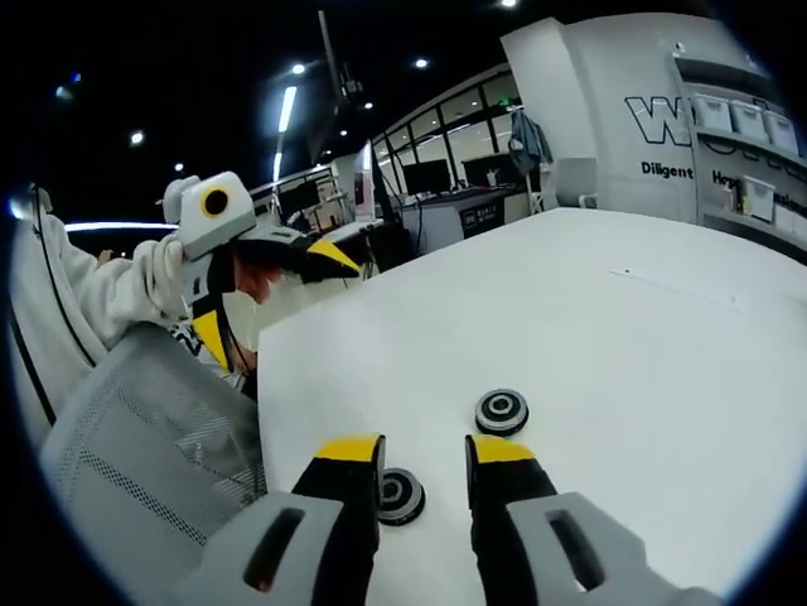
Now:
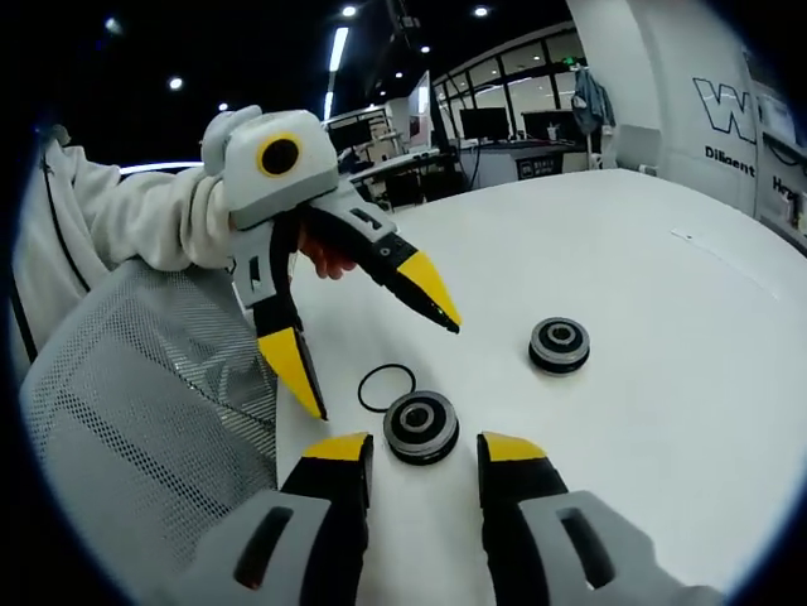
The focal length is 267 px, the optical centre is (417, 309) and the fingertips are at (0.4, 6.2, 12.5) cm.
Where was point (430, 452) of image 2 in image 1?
[403, 516]
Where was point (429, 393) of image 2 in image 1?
[396, 469]
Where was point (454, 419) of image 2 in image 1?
[419, 488]
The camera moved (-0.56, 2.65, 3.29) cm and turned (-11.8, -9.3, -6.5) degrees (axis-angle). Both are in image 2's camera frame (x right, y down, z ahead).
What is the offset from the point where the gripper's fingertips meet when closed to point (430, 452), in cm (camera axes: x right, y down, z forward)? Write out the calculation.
Same point in image 1: (403, 516)
Lens distortion: too large to triangulate
Depth: about 12.4 cm
Right of the camera: about 0.7 cm
Down from the camera: about 7.4 cm
From the fingertips = (right, down, depth) - fingertips = (0.7, 7.4, 12.4) - (0.4, 6.2, 12.5) = (0.3, 1.2, -0.1) cm
Would closing now pinch that exact spot? maybe
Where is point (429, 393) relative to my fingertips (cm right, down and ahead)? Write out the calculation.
Same point in image 1: (396, 469)
Lens distortion: too large to triangulate
Depth: about 15.1 cm
Right of the camera: about 0.7 cm
Down from the camera: about 4.9 cm
From the fingertips = (right, down, depth) - fingertips = (0.7, 4.9, 15.1) - (0.4, 6.2, 12.5) = (0.3, -1.3, 2.6) cm
Would closing now pinch that exact spot? no
